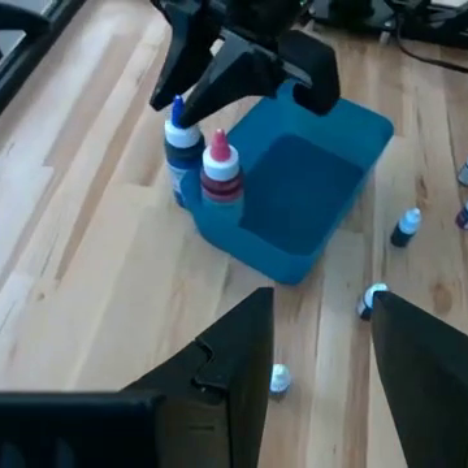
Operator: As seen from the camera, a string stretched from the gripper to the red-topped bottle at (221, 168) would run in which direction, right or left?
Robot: left
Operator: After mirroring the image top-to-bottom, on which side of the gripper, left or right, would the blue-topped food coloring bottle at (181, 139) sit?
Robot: left
